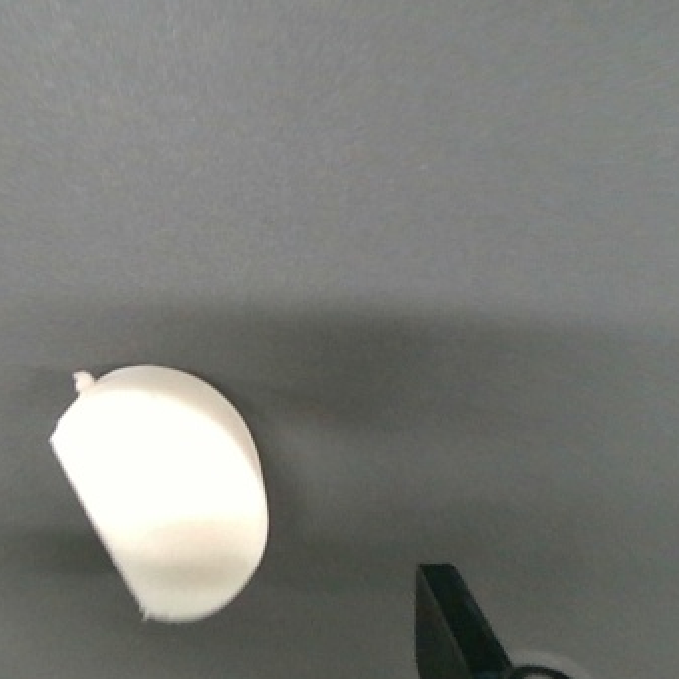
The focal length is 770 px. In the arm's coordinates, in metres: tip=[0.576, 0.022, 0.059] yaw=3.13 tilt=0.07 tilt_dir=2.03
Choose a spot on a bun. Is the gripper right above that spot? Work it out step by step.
Bun: pixel (172, 490)
Spot straight below the gripper: (204, 555)
Error right in the image ≈ -0.007 m
Error up in the image ≈ 0.017 m
Image right, in the arm's axes = (cos(yaw), sin(yaw)) = (cos(3.13), sin(3.13)) = (-1.000, 0.012)
Image up, in the arm's axes = (-sin(yaw), cos(yaw)) = (-0.012, -1.000)
Move = error right × image right + error up × image up = -0.007 × (-1.000, 0.012) + 0.017 × (-0.012, -1.000) = (0.007, -0.017) m
Target = tip + move = (0.576, 0.022) + (0.007, -0.017) = (0.583, 0.005) m
Distance to move = √(0.007² + (-0.017)²) = 0.018 m
Lined up (within 0.02 m)? 0.018 < 0.02, so yes
